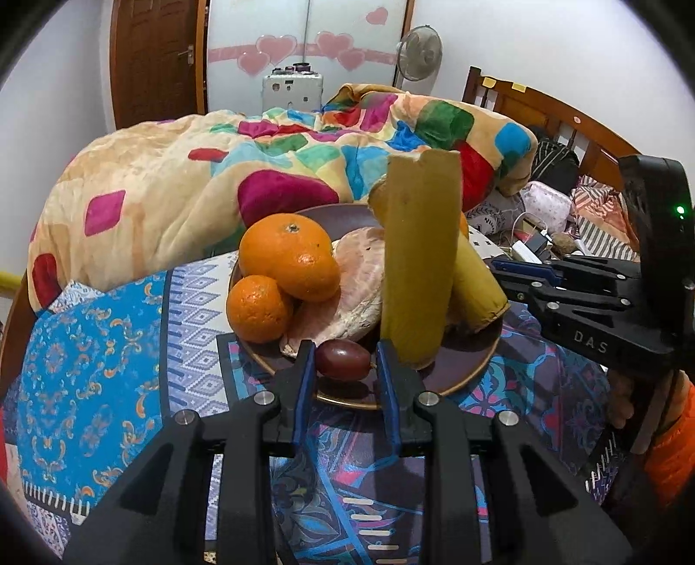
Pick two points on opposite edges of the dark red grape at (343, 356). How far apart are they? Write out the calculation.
True size ≈ 1.9 cm
Edge pixels: (343, 339), (343, 382)
Apparent size = 382 − 339 = 43 px
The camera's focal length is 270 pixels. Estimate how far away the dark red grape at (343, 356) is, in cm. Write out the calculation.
Distance from the camera = focal length × true size / apparent size = 270 × 1.9 / 43 = 11.9 cm
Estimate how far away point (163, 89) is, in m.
1.423
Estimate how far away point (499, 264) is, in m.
0.179
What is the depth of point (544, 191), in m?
0.681
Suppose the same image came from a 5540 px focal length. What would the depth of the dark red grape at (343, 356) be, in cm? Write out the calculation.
Distance from the camera = focal length × true size / apparent size = 5540 × 1.9 / 43 = 244.8 cm
